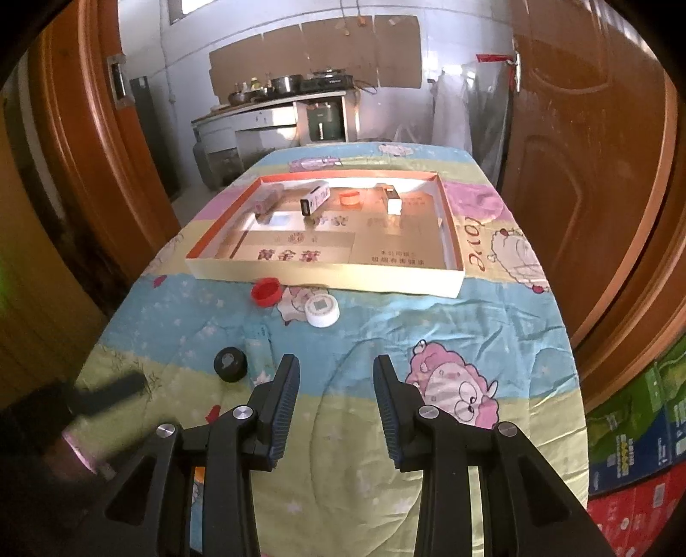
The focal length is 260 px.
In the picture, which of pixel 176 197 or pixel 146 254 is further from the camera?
pixel 176 197

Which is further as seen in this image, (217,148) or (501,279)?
(217,148)

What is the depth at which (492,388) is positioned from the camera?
168 mm

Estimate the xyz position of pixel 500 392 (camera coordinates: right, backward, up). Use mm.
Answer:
(124, -164, -76)

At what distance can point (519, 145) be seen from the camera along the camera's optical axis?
724 mm

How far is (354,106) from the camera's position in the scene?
58.60 inches

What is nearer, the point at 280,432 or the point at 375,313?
the point at 280,432

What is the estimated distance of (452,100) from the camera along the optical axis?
3.329 ft

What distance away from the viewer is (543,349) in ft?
0.59

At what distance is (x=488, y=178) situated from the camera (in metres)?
1.22

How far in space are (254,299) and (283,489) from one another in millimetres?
172

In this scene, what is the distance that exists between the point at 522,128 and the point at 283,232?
39.22 inches

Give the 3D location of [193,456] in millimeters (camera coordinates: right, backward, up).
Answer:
(-45, -61, -50)

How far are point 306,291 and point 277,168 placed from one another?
1.356ft

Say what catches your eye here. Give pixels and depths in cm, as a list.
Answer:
- pale blue flat box (257, 347): 20.9 cm
- red cap (266, 291): 25.7 cm
- black cap (230, 363): 19.8 cm
- pastel cartoon-print cloth (450, 343): 20.1 cm
- shallow cardboard tray (326, 274): 24.3 cm
- black-ended box (315, 198): 34.6 cm

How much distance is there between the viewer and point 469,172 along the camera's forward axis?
0.45 m

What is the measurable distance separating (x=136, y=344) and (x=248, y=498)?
273 mm

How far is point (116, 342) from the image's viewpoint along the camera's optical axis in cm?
23.1
